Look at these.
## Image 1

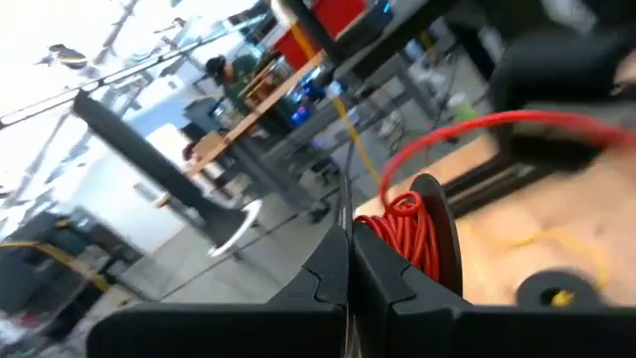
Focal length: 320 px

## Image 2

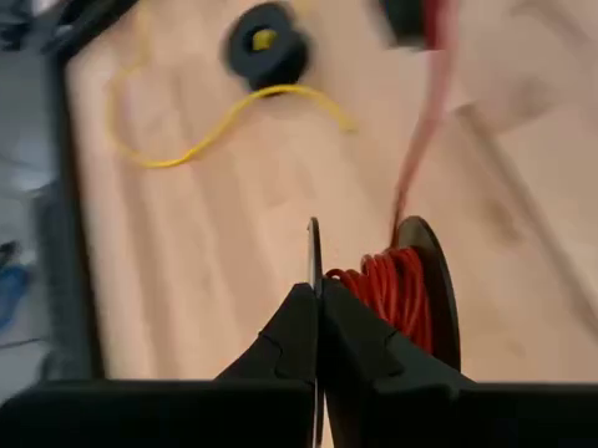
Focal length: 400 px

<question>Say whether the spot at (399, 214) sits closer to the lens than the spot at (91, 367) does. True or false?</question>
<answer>true</answer>
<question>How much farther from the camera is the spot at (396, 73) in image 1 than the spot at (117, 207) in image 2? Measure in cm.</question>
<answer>154.5 cm</answer>
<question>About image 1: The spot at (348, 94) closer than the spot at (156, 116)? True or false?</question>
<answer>true</answer>
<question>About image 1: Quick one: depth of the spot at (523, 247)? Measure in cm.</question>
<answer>38.2 cm</answer>
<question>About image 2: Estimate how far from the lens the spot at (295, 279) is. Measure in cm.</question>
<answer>29.9 cm</answer>
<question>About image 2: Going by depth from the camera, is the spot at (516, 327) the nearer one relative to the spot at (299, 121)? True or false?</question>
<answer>true</answer>
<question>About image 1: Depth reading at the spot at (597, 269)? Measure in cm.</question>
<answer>31.0 cm</answer>
